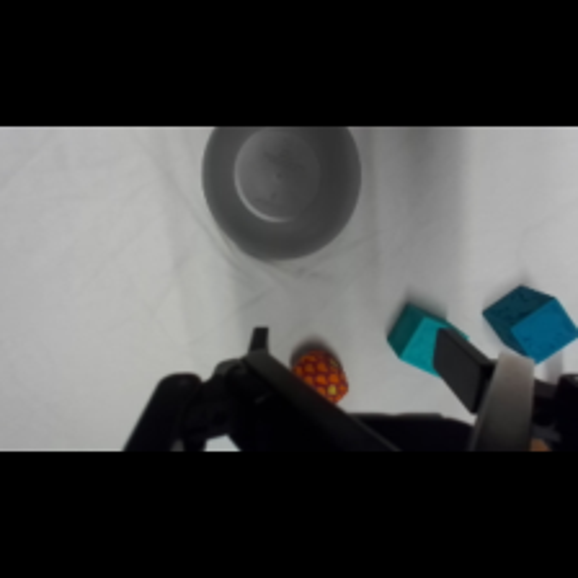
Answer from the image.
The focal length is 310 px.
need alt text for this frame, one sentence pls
Wrist camera view of a robot gripper over a white cloth with a grey bowl, two blue-toned blocks and a bumpy orange-red object.
Does the camera see the grey bowl located at (282,189) at a greater distance than the surface at (496,300)?
no
distance camera the surface at (127,349)
15.4 inches
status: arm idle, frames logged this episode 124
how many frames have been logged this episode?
124 frames have been logged this episode.
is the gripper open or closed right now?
It looks open, with the two fingers spread apart.
How far does the surface at (58,150) lie from the point of view of this shot?
13.3 inches
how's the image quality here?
Soft and slightly blurry, with dull lighting
So how far away from us is the surface at (478,205) in this picture?
13.6 inches
